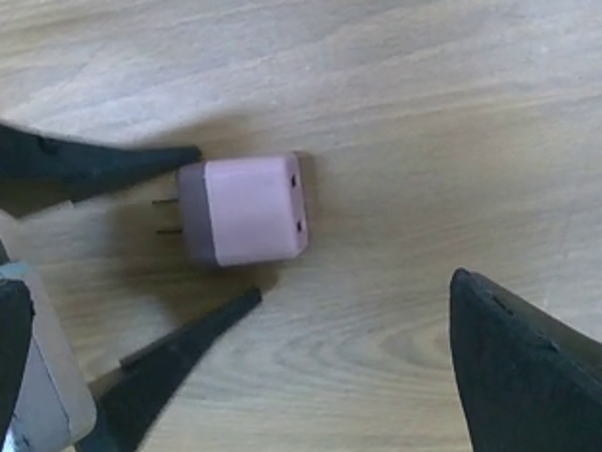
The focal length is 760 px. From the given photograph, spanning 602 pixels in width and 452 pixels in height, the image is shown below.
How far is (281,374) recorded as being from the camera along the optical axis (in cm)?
32.7

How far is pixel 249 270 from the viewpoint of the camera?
0.322 metres

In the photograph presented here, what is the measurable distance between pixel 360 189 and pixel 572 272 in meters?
0.086

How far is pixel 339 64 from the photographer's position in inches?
11.74

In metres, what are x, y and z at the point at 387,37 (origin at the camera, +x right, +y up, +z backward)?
(0.033, 0.073, -0.292)

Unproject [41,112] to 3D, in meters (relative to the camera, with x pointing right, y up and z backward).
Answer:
(-0.116, 0.051, -0.333)

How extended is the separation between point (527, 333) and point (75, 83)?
0.264 m

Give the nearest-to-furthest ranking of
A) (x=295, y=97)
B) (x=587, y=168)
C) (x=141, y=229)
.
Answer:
(x=587, y=168)
(x=295, y=97)
(x=141, y=229)

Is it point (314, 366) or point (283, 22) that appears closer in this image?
point (283, 22)

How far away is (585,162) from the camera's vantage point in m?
0.284

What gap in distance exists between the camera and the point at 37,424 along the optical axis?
19.7 cm

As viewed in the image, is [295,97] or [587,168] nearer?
[587,168]

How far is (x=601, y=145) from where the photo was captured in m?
0.281

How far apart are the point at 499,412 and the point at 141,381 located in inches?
5.96

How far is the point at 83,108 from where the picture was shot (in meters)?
0.327

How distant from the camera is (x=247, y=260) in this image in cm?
29.6

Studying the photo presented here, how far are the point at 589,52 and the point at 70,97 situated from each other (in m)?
0.212

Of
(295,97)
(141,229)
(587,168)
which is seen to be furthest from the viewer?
(141,229)

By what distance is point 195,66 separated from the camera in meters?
0.312

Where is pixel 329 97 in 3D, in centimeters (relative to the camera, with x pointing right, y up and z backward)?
(1.1, 5.1, -30.1)

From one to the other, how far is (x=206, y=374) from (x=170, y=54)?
0.456 ft

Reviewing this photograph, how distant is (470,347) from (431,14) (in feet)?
0.600
